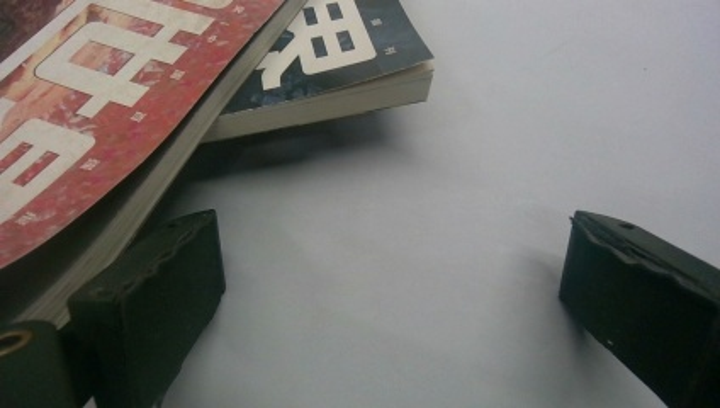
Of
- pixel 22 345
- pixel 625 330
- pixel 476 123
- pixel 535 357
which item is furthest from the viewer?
pixel 476 123

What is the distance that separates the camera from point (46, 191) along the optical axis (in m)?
0.065

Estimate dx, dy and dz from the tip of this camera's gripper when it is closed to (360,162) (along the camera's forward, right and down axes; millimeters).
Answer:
(4, -8, -19)

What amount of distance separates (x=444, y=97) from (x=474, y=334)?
0.260ft

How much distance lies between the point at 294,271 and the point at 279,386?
0.028 metres

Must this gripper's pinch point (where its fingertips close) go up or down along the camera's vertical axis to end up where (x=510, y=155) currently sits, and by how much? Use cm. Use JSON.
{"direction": "up", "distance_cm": 2.2}

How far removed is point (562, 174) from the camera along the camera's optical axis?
115mm

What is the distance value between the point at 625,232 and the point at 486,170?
0.155ft

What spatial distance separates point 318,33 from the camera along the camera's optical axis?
105mm

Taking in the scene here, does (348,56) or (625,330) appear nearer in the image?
(625,330)

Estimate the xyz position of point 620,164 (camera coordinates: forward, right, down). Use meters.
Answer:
(0.117, 0.083, -0.013)

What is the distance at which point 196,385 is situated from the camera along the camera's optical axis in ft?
0.283

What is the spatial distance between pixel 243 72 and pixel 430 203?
0.063 metres

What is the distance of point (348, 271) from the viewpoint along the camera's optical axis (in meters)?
0.100

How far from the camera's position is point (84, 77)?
0.087 m

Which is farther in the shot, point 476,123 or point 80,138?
point 476,123

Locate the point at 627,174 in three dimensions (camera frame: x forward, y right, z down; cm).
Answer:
(11.5, 8.4, -0.9)

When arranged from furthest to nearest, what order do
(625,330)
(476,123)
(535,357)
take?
(476,123) → (535,357) → (625,330)

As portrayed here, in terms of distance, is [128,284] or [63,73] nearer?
[128,284]

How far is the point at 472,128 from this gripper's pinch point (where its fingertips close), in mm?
44

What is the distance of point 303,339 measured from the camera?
9.1cm

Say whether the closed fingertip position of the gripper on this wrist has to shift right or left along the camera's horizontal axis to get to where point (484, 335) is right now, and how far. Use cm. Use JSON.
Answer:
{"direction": "right", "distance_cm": 2.2}

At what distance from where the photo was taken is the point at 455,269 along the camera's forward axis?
10.0cm

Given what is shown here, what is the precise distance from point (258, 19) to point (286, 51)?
0.010 metres

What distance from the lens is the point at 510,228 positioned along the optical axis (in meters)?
0.106

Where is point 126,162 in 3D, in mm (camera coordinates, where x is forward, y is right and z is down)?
(69, -44, -8)

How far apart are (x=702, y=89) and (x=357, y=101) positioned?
130 millimetres
